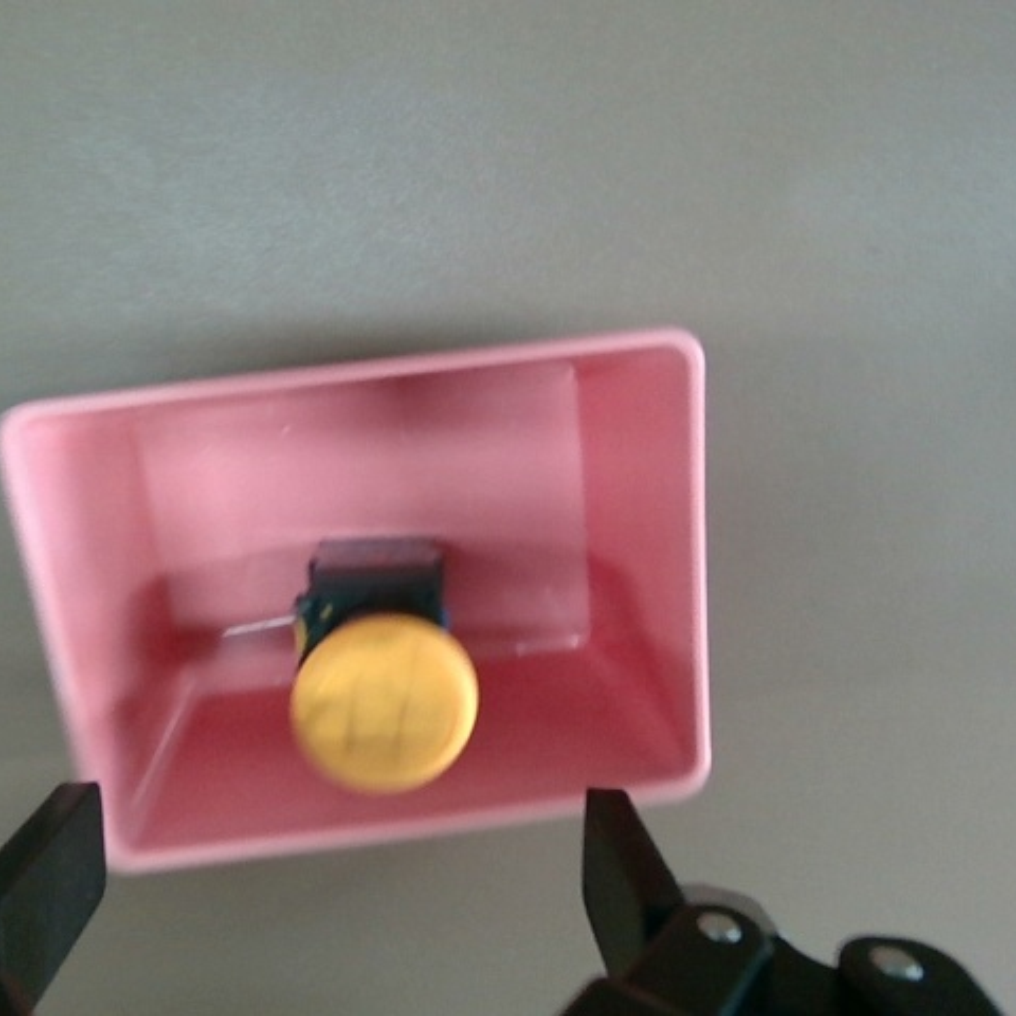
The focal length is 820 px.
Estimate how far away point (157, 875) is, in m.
0.267
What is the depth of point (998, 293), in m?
0.242
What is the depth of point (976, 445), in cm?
25.3
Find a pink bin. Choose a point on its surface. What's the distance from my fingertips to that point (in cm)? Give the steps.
Where the fingertips would meet: pixel (351, 809), depth ~ 16.4 cm
Pink bin: pixel (655, 551), depth ~ 20.3 cm
Forward = object depth - fingertip depth = 20.3 - 16.4 = 3.9 cm
Right of the fingertips ~ 7.3 cm
Down from the fingertips ~ -5.0 cm
Total distance = sqrt(forward**2 + right**2 + down**2) = sqrt(3.9**2 + 7.3**2 + (-5.0)**2) = 9.7 cm
